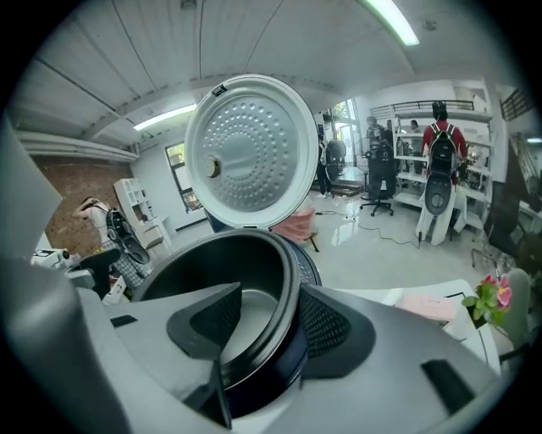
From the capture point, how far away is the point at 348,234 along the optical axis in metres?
1.708

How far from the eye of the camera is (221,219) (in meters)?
0.267

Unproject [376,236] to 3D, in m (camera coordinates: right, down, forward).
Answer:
(1.466, 0.221, 1.491)

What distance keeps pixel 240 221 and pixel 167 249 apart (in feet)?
9.591

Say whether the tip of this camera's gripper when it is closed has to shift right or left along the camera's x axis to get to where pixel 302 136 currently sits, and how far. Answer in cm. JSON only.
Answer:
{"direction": "right", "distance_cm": 4.8}

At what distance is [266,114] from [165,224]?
4259 millimetres

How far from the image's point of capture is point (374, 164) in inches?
65.36

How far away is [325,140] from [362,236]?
4.022 metres

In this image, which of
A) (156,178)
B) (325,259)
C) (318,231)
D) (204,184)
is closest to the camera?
(204,184)

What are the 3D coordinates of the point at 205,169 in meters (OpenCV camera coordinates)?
(-0.135, -0.104, 0.233)

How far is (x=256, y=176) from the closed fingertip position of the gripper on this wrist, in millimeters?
165

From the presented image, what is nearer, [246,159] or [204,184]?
[246,159]

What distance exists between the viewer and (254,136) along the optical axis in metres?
0.178

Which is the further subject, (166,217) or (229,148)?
(166,217)

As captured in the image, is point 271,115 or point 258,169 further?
point 258,169

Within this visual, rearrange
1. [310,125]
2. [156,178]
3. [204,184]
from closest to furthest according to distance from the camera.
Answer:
[310,125]
[204,184]
[156,178]

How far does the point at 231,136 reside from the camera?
7.54 inches

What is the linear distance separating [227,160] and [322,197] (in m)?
3.479

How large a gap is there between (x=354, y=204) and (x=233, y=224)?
2969 mm

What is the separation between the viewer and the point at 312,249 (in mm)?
1608

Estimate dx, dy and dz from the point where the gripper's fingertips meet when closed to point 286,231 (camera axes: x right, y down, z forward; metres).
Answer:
(0.163, 0.060, 1.220)

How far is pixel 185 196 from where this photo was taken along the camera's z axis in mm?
3460

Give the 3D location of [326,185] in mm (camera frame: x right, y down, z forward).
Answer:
(1655, -1086, 3617)

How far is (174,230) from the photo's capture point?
3.344 metres

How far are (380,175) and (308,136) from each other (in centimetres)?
237.8

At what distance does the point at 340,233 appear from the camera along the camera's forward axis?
177.2cm

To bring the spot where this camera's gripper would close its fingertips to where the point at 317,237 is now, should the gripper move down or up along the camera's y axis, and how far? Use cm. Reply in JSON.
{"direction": "down", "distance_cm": 19.3}
